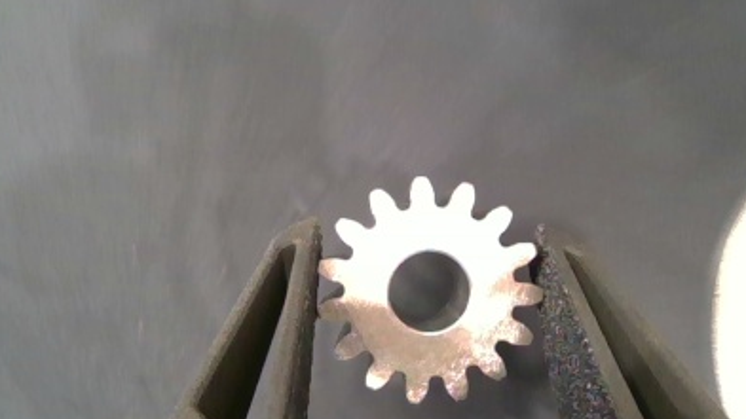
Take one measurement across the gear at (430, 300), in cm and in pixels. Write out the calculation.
Real span ≈ 3.9 cm
Opposite edges: (419, 177), (437, 375)
Span in the image = √((437 - 419)² + (375 - 177)²) = 199 px
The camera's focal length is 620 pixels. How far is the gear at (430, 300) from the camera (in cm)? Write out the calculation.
Depth = focal length · real span / span in the image = 620 · 3.9 / 199 = 12.2 cm
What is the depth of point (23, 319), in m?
0.179
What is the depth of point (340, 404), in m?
0.172
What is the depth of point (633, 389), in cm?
9.2
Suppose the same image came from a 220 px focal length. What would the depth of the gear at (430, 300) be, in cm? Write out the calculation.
Depth = focal length · real span / span in the image = 220 · 3.9 / 199 = 4.3 cm
